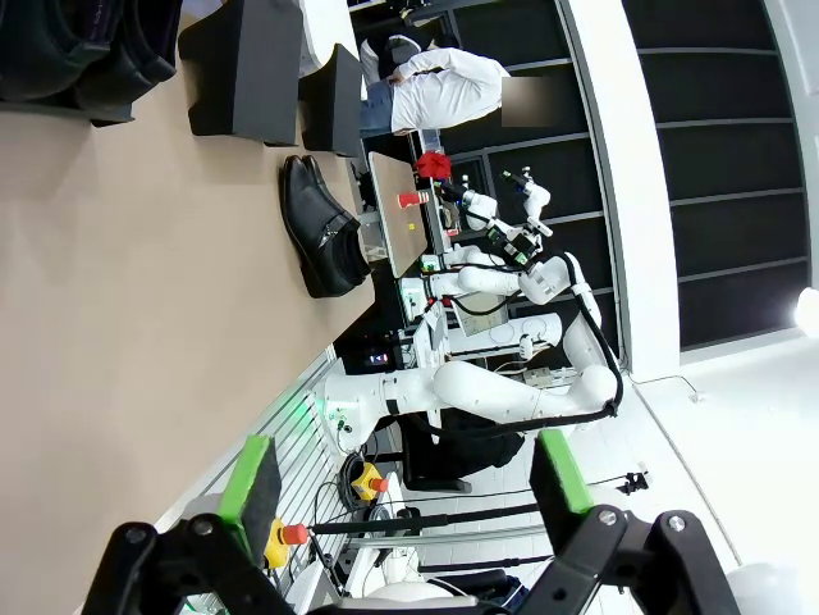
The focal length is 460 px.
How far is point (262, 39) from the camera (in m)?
0.556
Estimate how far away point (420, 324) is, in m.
2.372
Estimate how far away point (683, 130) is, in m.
3.321
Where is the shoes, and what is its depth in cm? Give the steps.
Pixel: (319, 228)
Endpoints: (298, 157), (346, 292)
Size in the image = sqrt((346 - 298)**2 + (292 - 157)**2) = 143 px
Real size ~ 26.5 cm
Depth = focal length * real size / size in the image = 460 * 26.5 / 143 = 85.2 cm
